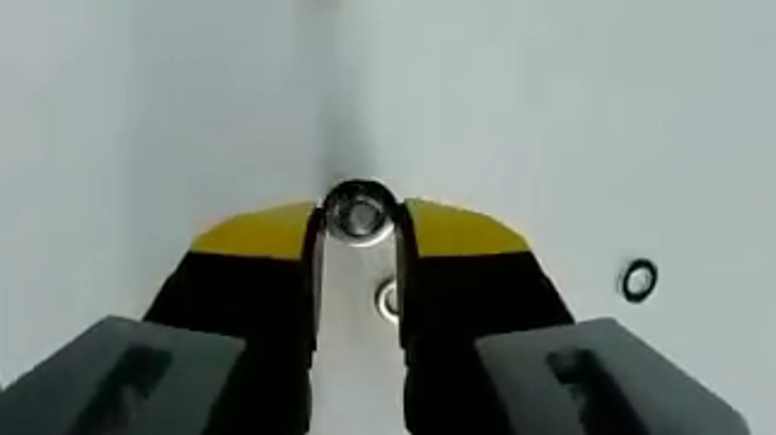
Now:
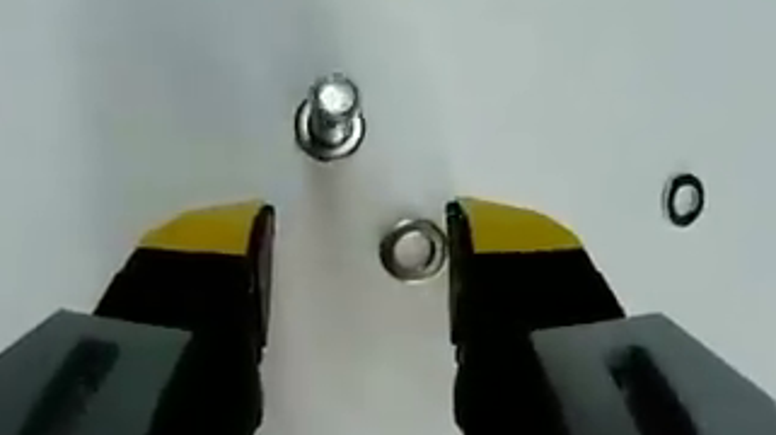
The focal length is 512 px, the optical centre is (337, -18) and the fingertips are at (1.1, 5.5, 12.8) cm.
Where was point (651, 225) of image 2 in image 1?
[605, 296]
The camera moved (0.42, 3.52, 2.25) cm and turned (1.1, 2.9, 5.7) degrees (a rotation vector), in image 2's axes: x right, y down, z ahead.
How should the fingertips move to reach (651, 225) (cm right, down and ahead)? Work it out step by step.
In image 1: (605, 296)
Lens distortion: too large to triangulate
Estimated depth: about 13.5 cm
Right of the camera: about 10.6 cm
Down from the camera: about 8.3 cm
Offset = (right, down, depth) - fingertips = (10.6, 8.3, 13.5) - (1.1, 5.5, 12.8) = (9.5, 2.8, 0.7) cm
Between the fingers? no
